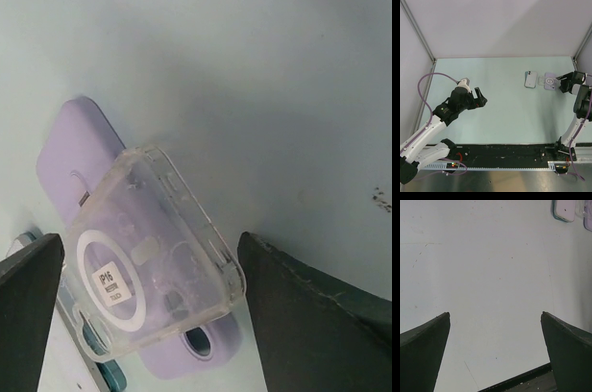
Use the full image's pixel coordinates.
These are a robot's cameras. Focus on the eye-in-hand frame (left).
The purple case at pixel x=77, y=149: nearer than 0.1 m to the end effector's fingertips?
yes
